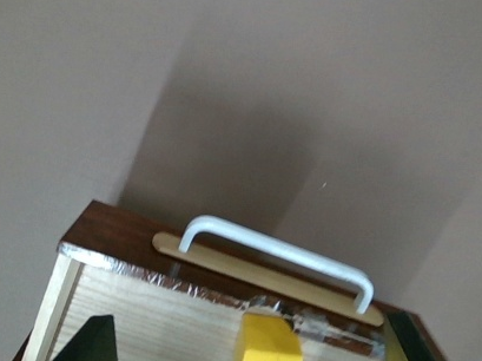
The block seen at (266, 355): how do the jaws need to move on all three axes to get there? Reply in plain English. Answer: 0.1 cm to the right, 11.7 cm down and 17.7 cm forward in the hand's frame.
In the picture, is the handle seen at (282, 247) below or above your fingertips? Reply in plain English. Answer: The handle seen at (282, 247) appears above the fingertips in the picture.
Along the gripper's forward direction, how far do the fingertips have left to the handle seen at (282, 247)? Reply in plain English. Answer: Something like 19.0 cm.
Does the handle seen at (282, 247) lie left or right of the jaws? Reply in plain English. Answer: Right, judging by the image.
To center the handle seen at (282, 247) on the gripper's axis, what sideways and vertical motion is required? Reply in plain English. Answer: The alignment correction needed for the handle seen at (282, 247) in the tool frame is 1.3 cm to the right and 3.4 cm down.
